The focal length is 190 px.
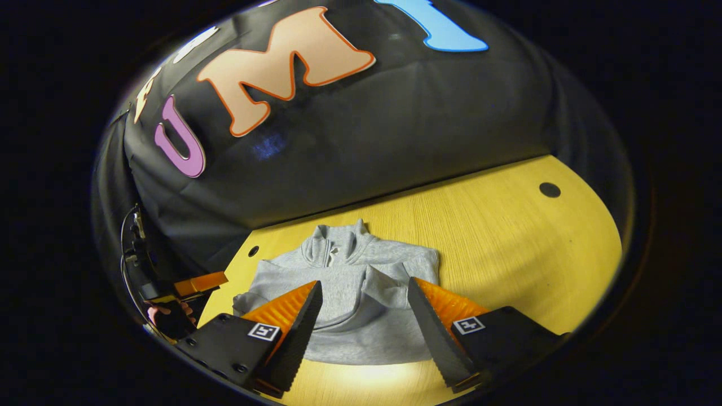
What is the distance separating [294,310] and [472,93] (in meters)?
0.482

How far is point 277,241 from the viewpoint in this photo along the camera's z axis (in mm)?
506

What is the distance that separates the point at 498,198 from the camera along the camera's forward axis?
0.292 metres

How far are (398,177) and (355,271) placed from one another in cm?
25.7

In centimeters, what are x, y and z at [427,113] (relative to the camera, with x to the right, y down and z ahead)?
(13.7, -22.2, 30.7)

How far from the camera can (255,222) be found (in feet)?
1.847

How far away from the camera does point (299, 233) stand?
0.492 m

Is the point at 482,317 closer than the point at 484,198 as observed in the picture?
Yes

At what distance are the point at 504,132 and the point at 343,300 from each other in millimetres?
517

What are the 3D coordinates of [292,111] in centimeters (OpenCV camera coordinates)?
(-14.8, -23.6, 31.7)

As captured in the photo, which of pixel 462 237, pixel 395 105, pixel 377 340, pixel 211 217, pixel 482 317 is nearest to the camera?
pixel 482 317

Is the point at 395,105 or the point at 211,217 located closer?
the point at 395,105

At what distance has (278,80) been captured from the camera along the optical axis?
0.854 ft

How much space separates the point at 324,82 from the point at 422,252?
402 mm

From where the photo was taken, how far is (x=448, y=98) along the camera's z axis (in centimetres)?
27.9

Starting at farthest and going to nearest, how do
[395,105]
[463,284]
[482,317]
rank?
[395,105], [463,284], [482,317]

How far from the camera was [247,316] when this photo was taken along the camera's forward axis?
74 millimetres

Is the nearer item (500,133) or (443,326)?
(443,326)

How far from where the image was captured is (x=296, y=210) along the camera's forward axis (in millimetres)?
507

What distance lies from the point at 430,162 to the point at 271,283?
1.565 feet

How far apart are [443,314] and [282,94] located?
45.8 cm

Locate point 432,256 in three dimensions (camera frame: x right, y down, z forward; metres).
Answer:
(0.103, 0.079, 0.239)

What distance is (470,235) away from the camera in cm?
26.4
